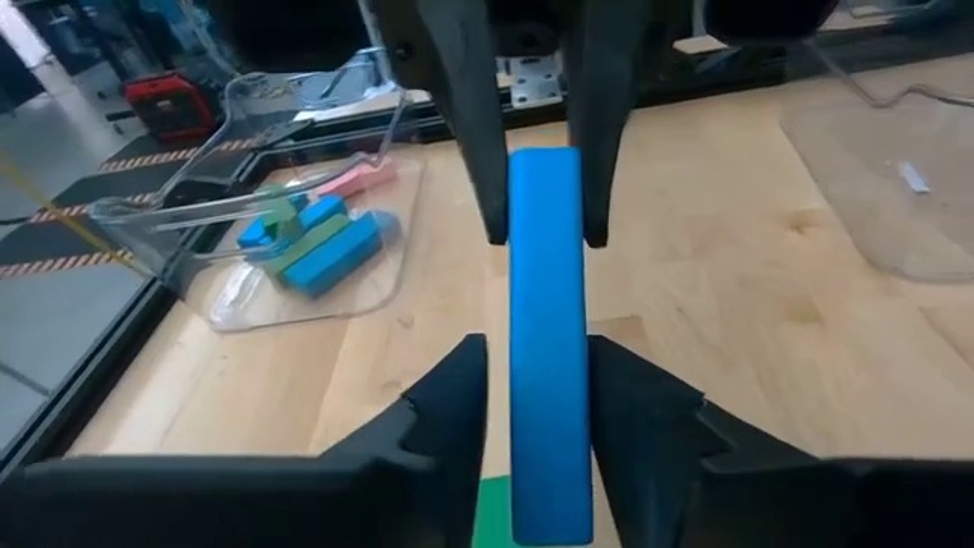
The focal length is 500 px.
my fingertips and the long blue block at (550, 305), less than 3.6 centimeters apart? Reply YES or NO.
YES
